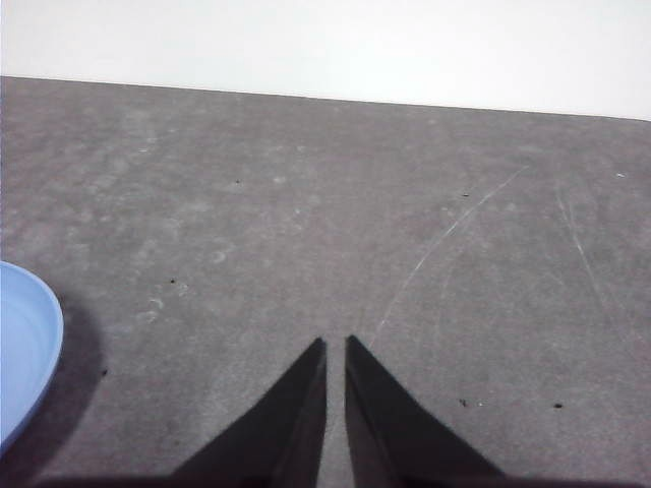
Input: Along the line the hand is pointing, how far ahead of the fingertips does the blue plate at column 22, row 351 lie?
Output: The along-axis distance from the fingertips to the blue plate at column 22, row 351 works out to 109 mm.
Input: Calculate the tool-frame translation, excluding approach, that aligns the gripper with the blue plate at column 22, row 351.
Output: To center the blue plate at column 22, row 351 on the tool axis, the gripper moves 170 mm left and 74 mm down.
